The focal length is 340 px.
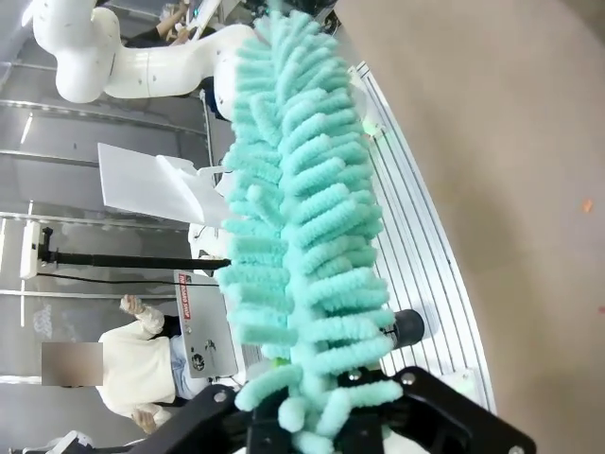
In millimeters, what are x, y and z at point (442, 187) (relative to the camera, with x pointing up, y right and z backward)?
(75, 226, -518)

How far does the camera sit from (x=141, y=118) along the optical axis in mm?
2919

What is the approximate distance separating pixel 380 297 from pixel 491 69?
0.515m

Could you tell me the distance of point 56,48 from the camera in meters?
0.368

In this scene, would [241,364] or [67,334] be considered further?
[67,334]

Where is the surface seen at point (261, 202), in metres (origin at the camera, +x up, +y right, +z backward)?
(0.011, -0.015, -0.126)

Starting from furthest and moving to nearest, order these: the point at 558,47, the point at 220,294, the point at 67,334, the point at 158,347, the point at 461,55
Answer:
the point at 67,334
the point at 158,347
the point at 220,294
the point at 461,55
the point at 558,47

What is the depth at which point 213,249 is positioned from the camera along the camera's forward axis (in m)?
1.198

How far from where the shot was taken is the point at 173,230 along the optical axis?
8.956 ft

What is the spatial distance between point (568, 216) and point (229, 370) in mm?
1008

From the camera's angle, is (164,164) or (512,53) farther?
(164,164)

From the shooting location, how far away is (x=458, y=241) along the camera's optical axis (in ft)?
1.617

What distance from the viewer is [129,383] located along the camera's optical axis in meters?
1.400

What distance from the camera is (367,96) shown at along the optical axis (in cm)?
83.8

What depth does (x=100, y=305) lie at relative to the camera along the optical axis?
2136 mm

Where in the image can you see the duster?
(298, 236)

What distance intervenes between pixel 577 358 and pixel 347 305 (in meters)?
0.431

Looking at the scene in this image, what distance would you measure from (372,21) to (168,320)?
5.704 ft
